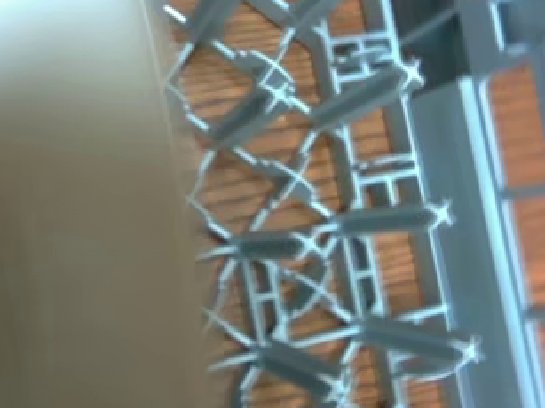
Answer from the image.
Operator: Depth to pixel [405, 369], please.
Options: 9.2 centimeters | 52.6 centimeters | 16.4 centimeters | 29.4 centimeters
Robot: 29.4 centimeters
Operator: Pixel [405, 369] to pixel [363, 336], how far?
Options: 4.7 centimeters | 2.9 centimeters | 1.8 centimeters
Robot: 2.9 centimeters
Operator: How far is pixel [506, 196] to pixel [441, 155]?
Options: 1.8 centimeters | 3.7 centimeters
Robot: 3.7 centimeters
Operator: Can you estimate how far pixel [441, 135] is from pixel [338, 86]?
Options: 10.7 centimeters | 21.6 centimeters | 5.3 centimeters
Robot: 5.3 centimeters
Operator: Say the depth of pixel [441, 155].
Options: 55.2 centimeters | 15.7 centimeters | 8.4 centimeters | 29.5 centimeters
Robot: 29.5 centimeters
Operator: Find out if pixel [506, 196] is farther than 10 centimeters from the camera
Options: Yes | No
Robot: Yes
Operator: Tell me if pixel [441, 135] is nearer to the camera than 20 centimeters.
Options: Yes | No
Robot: No
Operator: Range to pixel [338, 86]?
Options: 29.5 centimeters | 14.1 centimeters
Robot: 29.5 centimeters
